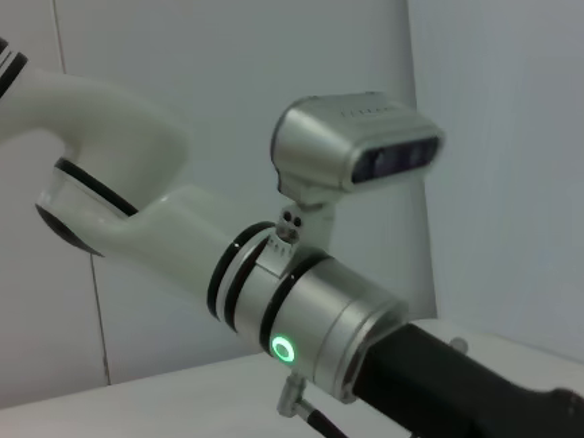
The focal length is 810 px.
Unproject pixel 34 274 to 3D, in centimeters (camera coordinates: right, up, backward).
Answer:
(-22.9, -4.9, -72.8)

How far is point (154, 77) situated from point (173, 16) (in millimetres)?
58

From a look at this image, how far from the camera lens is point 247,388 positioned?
0.709 meters

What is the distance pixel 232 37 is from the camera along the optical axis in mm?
770

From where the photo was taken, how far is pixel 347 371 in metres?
0.368

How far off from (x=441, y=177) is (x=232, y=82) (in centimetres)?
22.8

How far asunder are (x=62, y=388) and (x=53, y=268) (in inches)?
4.39

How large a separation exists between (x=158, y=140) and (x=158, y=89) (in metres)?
0.317

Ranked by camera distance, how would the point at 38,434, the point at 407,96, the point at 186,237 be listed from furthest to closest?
the point at 407,96 > the point at 38,434 > the point at 186,237

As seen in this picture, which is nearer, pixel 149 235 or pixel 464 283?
pixel 149 235

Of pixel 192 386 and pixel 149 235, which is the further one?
pixel 192 386

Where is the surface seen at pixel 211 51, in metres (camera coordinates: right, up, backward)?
(-0.075, 0.156, -0.764)

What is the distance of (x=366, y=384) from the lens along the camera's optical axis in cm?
37.3

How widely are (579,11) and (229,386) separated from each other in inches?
16.66

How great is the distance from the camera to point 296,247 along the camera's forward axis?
1.272 feet

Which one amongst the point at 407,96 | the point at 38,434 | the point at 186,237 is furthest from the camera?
the point at 407,96

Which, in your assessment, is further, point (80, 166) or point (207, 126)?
point (207, 126)

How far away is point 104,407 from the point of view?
70.1 centimetres

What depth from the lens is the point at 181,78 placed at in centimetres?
75.6

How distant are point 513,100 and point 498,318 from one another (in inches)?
8.11

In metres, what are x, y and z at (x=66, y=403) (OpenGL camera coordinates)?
(-0.198, -0.162, -0.718)

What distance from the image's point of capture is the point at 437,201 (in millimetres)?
832

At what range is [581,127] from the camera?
2.157ft
